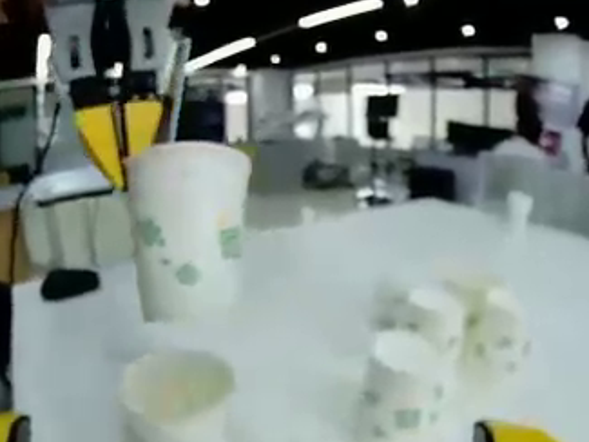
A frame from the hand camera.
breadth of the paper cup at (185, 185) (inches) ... 2.1
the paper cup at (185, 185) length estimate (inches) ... 3.3
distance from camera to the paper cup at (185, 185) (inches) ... 7.0
